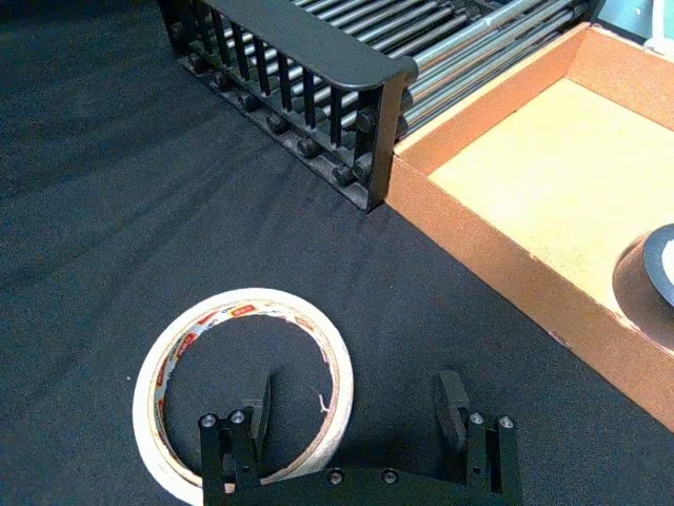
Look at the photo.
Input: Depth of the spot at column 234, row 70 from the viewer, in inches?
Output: About 11.4 in from the camera.
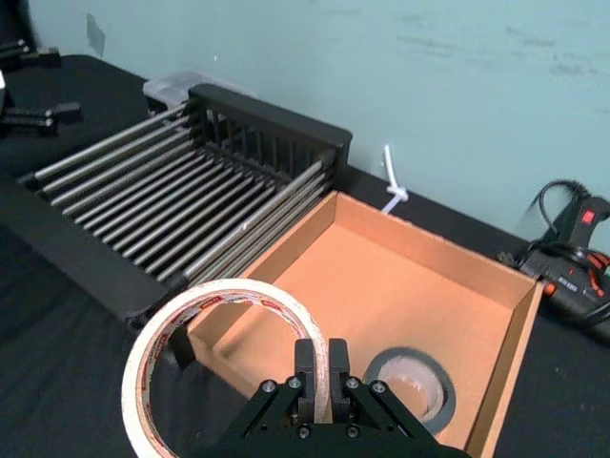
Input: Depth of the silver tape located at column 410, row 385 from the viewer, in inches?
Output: About 10.8 in from the camera.
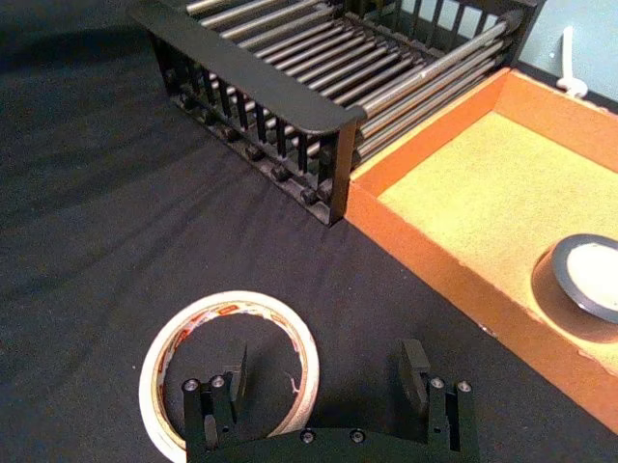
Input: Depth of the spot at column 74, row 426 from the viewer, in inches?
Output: About 7.5 in from the camera.
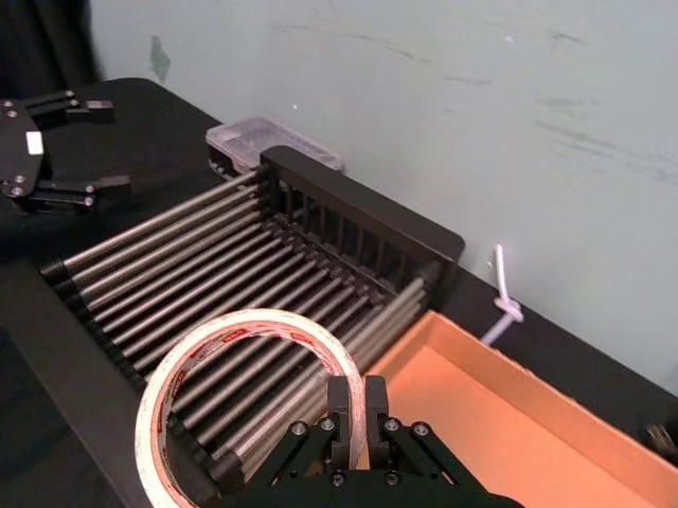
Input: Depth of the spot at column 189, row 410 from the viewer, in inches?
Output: About 11.4 in from the camera.
